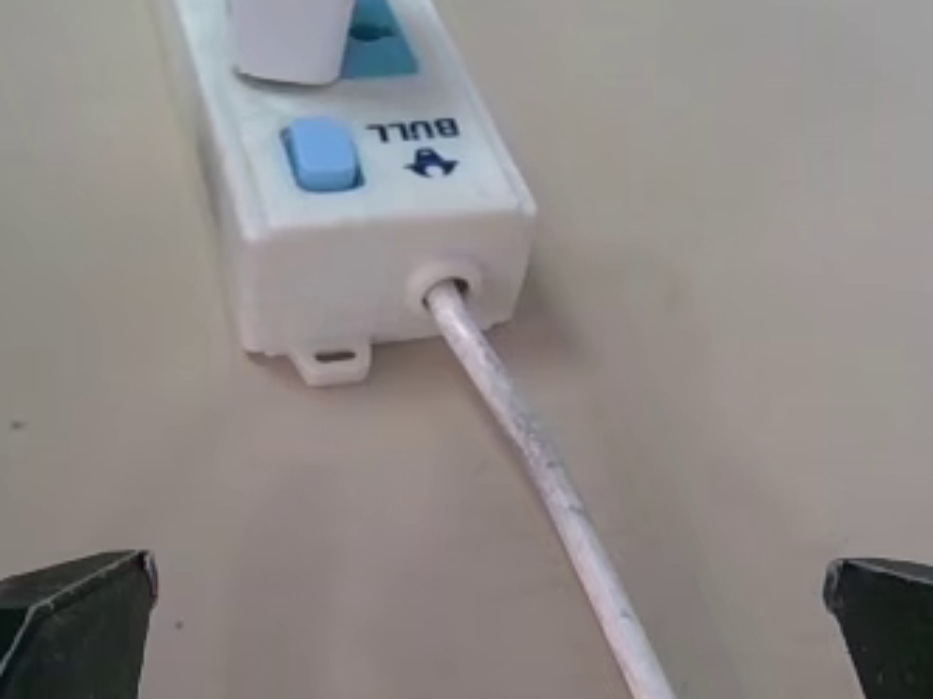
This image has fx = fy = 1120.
estimated depth of the small blue switch near x=319, y=150 (millimetres): 209
breadth of the small blue switch near x=319, y=150 (millimetres): 14
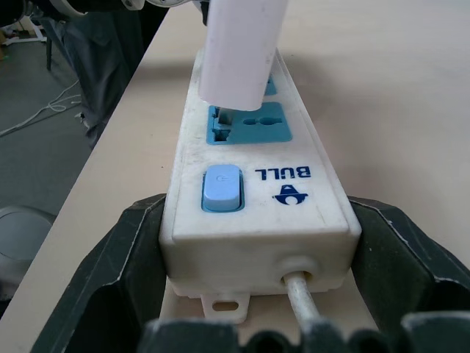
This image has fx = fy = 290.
estimated depth of the blue switch near x=222, y=187 (millimetres): 83
breadth of the blue switch near x=222, y=187 (millimetres): 11
